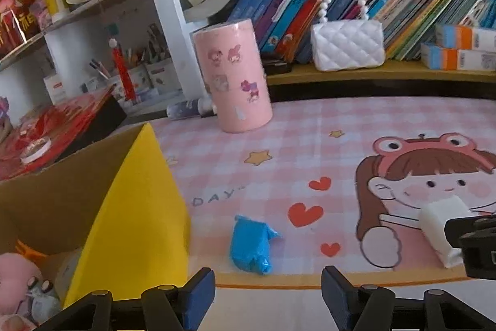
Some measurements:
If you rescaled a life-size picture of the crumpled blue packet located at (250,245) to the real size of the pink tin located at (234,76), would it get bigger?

yes

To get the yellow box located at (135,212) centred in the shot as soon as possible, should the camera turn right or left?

left

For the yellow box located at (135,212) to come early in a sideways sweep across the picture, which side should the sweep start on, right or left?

left

